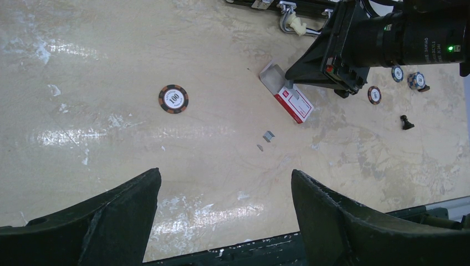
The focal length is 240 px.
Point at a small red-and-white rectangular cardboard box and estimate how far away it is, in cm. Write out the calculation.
Position in the image: (291, 98)
Endpoints: (265, 68), (308, 117)
Size in pixels = sqrt((308 - 265)^2 + (117 - 68)^2) = 65 px
True size ≈ 10.8 cm
Distance from the camera = focal length * true size / size in pixels = 240 * 10.8 / 65 = 39.9 cm
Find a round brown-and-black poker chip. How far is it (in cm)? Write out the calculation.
Position in the image: (173, 99)
Endpoints: (158, 98), (188, 98)
Size in pixels = 188 - 158 = 30 px
True size ≈ 3.9 cm
Distance from the camera = focal length * true size / size in pixels = 240 * 3.9 / 30 = 31.2 cm
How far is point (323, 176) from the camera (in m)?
0.427
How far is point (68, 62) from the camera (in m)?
0.277
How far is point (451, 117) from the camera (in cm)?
62.7
